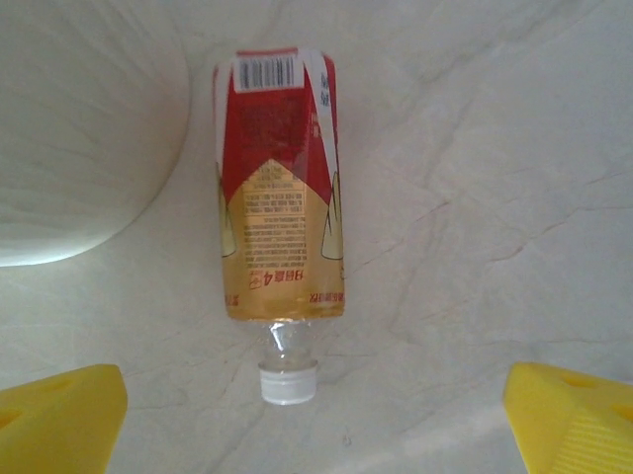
Prompt: Along the image's horizontal axis, which side of the jaws does the bin at <80, 129> fall on?
Response: Left.

Prompt: Using the plastic bottle as the anchor, say whether the bin at <80, 129> is right or left of it in the image.
Response: Left.

